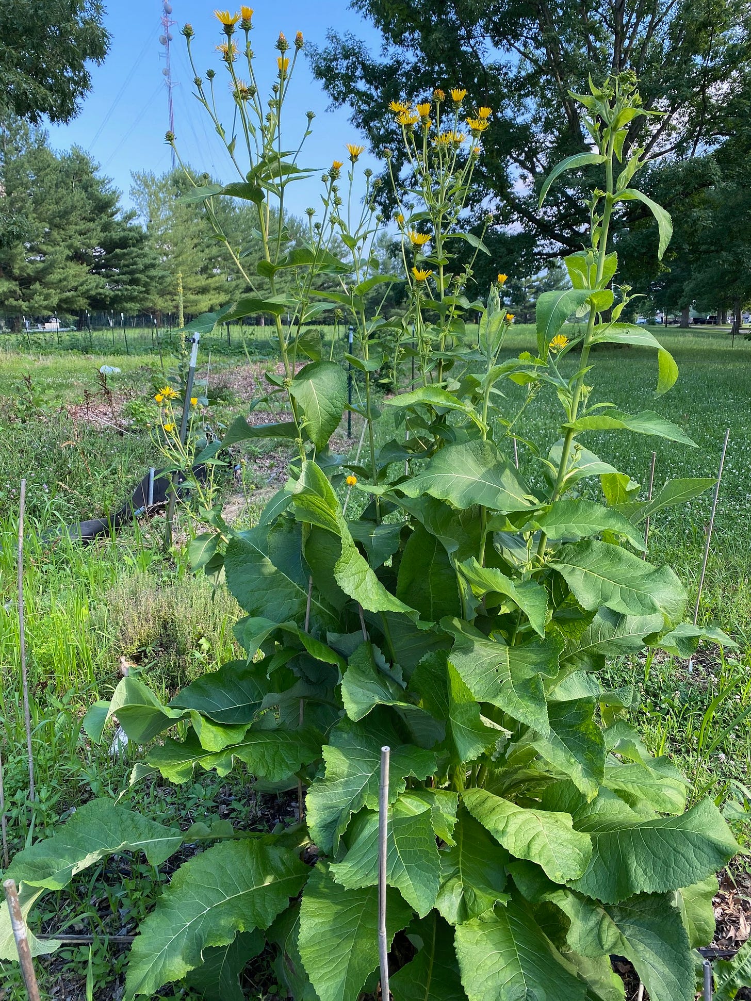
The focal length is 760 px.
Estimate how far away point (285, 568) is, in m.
1.513
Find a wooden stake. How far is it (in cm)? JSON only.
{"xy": [24, 642], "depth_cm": 166.1}
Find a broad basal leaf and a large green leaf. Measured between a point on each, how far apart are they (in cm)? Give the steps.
Broad basal leaf: at (91, 845), depth: about 135.6 cm
Large green leaf: at (250, 751), depth: about 132.3 cm
Difference in the image plane: about 34.0 cm
Depth difference = 135.6 - 132.3 = 3.3 cm
Straight-line distance = sqrt(difference in the image plane^2 + depth difference^2) = sqrt(34.0^2 + 3.3^2) = 34.2 cm
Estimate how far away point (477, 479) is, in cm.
120.6
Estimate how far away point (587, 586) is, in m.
1.195
